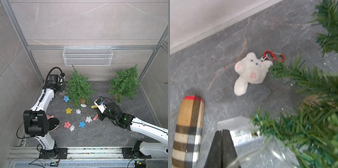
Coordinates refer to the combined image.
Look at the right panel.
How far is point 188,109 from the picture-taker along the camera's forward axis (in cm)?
25.6

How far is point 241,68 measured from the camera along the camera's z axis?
0.906 ft

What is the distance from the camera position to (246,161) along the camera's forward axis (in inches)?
10.75

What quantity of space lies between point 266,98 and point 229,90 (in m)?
0.093

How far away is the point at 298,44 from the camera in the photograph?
1.077 feet

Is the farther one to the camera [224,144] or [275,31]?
[275,31]

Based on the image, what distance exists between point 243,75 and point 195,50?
0.183 m

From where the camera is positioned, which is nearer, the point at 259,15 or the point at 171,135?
the point at 171,135

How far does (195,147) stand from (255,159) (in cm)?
13.4

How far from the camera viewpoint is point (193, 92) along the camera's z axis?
0.300 m

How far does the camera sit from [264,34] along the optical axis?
0.336 metres

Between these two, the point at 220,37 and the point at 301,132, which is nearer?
the point at 301,132

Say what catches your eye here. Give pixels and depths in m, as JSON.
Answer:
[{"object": "plush cat", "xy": [249, 71], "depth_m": 0.270}]

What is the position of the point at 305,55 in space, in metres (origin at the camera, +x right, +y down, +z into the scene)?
(0.120, -0.068, 0.322)

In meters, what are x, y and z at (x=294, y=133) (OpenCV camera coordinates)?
(0.043, 0.052, 0.154)

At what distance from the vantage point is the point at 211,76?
1.018ft

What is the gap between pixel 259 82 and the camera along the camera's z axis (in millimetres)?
279

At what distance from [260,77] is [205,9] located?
240 mm
